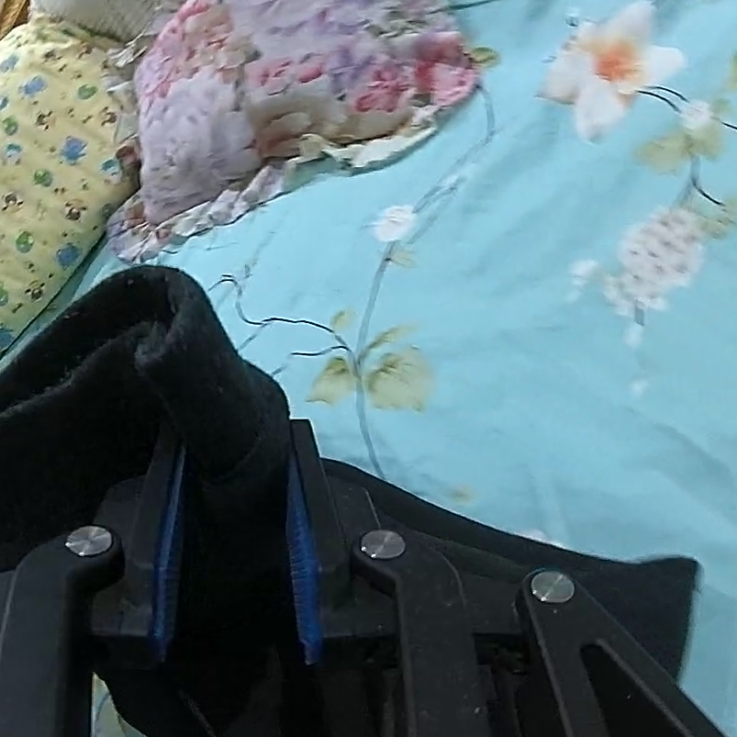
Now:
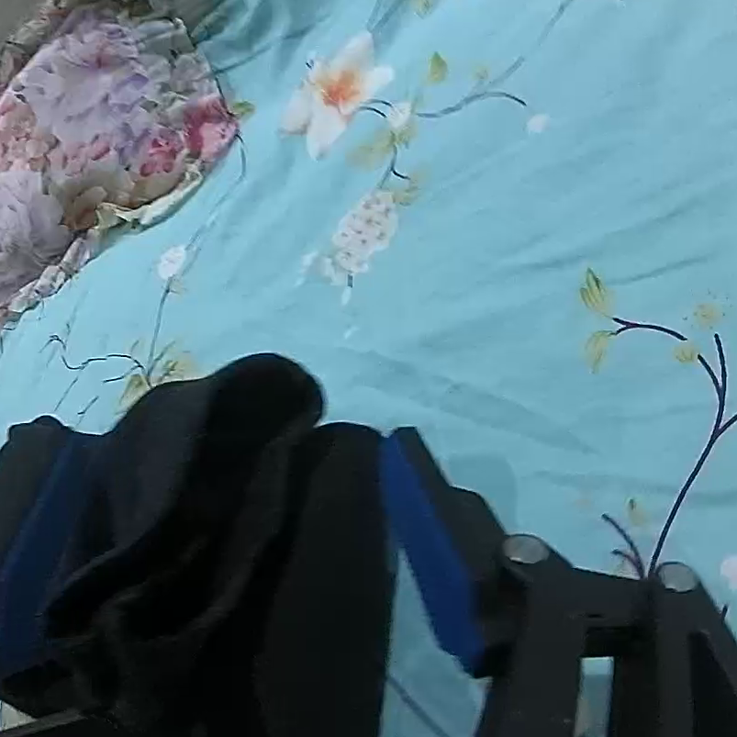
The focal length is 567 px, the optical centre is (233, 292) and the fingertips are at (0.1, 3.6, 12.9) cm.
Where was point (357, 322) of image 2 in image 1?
[650, 377]
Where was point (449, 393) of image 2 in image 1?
out of view
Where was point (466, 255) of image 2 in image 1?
out of view
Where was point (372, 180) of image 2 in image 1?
[667, 189]
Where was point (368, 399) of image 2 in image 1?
[664, 494]
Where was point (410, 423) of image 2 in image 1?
[712, 544]
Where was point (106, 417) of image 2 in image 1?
[293, 399]
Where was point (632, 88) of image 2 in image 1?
out of view
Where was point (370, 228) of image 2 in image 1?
[667, 253]
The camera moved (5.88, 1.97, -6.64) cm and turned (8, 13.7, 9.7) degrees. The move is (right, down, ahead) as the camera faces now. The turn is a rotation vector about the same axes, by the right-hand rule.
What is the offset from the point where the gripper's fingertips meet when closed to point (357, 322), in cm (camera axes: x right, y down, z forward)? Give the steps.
In image 1: (650, 377)
Lens distortion: too large to triangulate
Depth ≈ 25.5 cm
Right of the camera = (x - centre x) × depth / focal length = (357 - 233) × 25.5 / 567 = 5.6 cm
Down from the camera = (y - centre y) × depth / focal length = (322 - 292) × 25.5 / 567 = 1.3 cm
Offset = (right, down, depth) - fingertips = (5.6, 1.3, 25.5) - (0.1, 3.6, 12.9) = (5.5, -2.3, 12.6) cm
Between the fingers? no
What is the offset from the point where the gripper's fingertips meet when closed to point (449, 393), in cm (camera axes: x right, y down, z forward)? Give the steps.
In image 1: out of view, so can't triangulate
Depth ≈ 19.0 cm
Right of the camera ≈ 7.7 cm
Down from the camera ≈ 3.6 cm
Offset = (right, down, depth) - fingertips = (7.7, 3.6, 19.0) - (0.1, 3.6, 12.9) = (7.6, 0.0, 6.1) cm
Between the fingers? no
